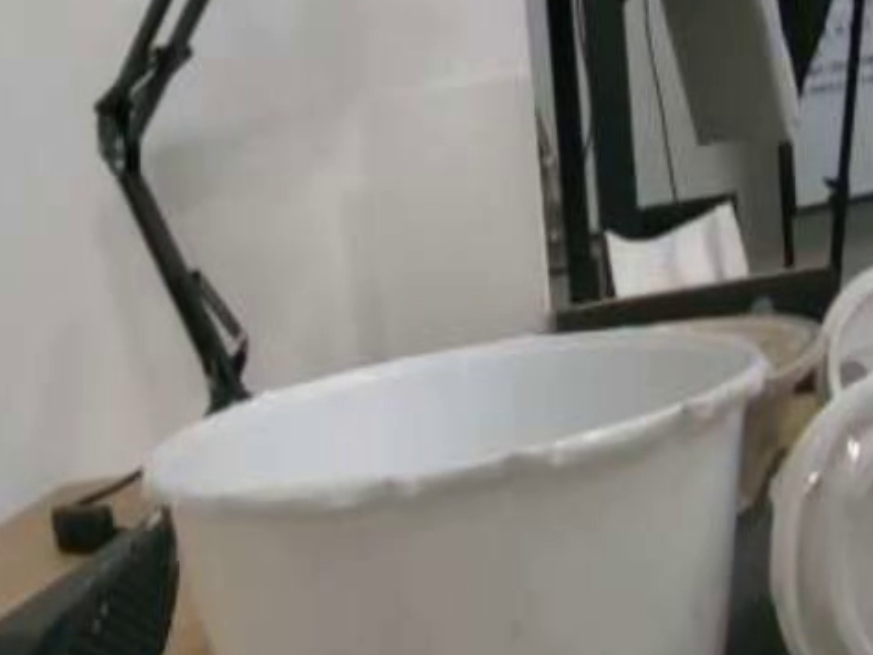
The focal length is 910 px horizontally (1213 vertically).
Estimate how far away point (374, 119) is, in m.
0.793
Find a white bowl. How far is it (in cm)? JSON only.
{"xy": [459, 559], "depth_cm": 24.2}
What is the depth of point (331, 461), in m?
0.427
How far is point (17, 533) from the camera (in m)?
0.696
